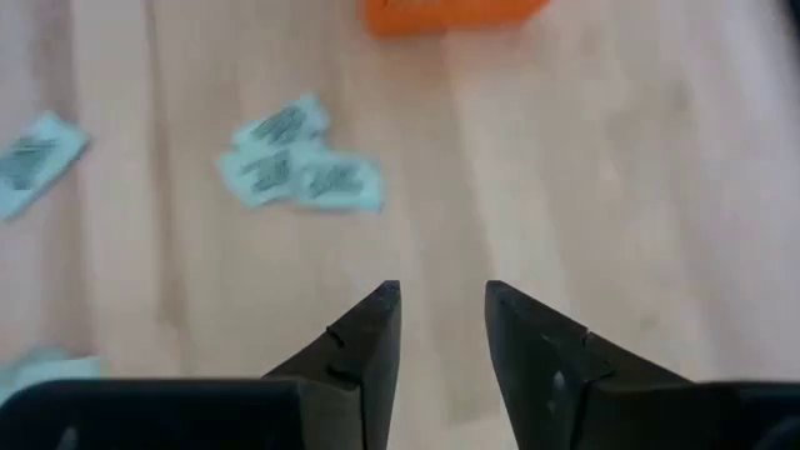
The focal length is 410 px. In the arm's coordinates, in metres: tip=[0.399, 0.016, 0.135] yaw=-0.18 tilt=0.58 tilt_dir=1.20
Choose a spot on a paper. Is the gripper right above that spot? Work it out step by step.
Paper: pixel (40, 155)
Going straight down, the gripper lands at: (392, 305)
Gap right in the picture ~ -0.202 m
Gap up in the picture ~ 0.081 m
Picture right, in the arm's axes = (cos(yaw), sin(yaw)) = (cos(-0.18), sin(-0.18)) = (0.984, -0.179)
Picture up, in the arm's axes = (-sin(yaw), cos(yaw)) = (0.179, 0.984)
Move = gap right * picture right + gap up * picture up = -0.202 * (0.984, -0.179) + 0.081 * (0.179, 0.984) = (-0.184, 0.116) m
Target = tip + move = (0.399, 0.016) + (-0.184, 0.116) = (0.215, 0.132) m
Distance to move = sqrt((-0.184)**2 + 0.116**2) = 0.218 m
Lined up (within 0.02 m)? 0.218 >= 0.02, so no
